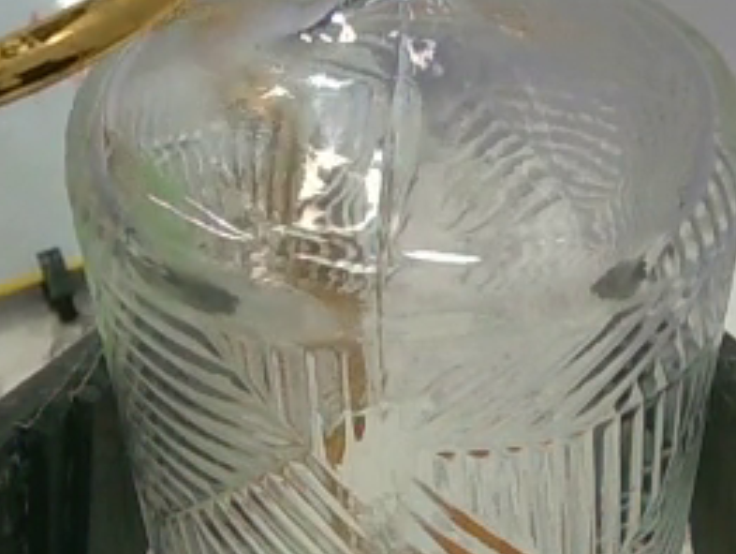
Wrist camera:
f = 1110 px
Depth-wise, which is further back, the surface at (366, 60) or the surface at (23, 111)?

the surface at (23, 111)

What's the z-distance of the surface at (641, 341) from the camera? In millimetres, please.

94 mm

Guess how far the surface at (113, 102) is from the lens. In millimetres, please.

101 mm

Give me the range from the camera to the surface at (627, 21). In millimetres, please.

95 mm

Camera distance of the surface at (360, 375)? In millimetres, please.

91 mm

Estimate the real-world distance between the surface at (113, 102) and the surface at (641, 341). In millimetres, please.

52 mm

